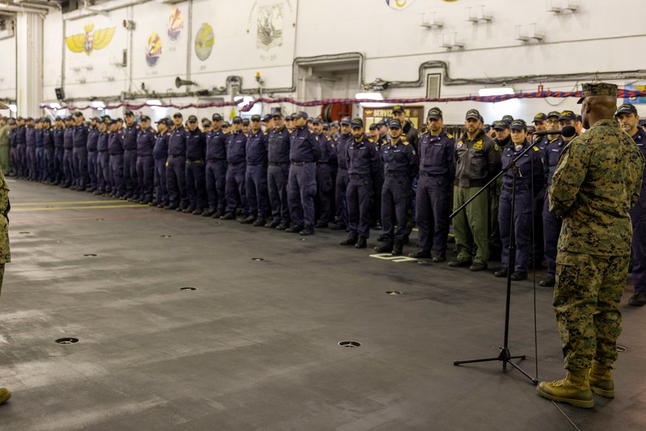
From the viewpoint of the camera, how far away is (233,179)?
11034 millimetres

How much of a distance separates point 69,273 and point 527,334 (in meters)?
4.50

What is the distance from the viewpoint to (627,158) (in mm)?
3404

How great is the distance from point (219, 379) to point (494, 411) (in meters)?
1.55

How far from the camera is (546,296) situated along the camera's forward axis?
20.3 ft

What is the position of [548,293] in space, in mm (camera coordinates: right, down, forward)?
(2347, 806, 6327)

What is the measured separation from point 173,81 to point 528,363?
686 inches

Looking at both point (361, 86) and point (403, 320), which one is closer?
point (403, 320)

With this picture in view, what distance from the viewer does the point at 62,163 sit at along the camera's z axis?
16245mm

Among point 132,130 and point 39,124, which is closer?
point 132,130

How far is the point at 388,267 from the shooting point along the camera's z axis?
7.29 metres

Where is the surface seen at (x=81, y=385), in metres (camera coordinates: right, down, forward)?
(-1.35, 0.95, 3.41)

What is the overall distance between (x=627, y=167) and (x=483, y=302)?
102 inches

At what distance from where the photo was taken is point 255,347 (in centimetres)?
417

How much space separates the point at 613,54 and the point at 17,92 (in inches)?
1005

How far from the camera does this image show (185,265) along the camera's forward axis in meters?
6.91

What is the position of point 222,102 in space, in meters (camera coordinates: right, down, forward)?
(-2.91, -3.26, 17.46)

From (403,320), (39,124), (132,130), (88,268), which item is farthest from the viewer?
(39,124)

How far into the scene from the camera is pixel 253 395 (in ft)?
11.0

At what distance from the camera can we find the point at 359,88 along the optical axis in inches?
543

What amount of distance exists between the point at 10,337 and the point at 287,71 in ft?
40.8

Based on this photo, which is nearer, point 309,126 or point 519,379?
point 519,379

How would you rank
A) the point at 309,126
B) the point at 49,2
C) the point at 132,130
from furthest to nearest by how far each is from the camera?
the point at 49,2
the point at 132,130
the point at 309,126
